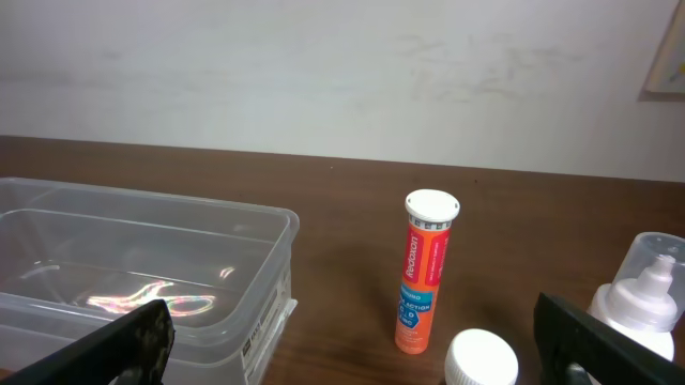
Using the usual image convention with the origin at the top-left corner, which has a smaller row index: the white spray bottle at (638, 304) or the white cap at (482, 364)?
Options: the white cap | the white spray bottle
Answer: the white spray bottle
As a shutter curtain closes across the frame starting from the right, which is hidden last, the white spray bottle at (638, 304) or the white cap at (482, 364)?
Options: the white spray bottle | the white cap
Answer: the white cap
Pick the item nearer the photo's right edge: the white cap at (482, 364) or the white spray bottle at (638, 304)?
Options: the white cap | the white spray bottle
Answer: the white spray bottle
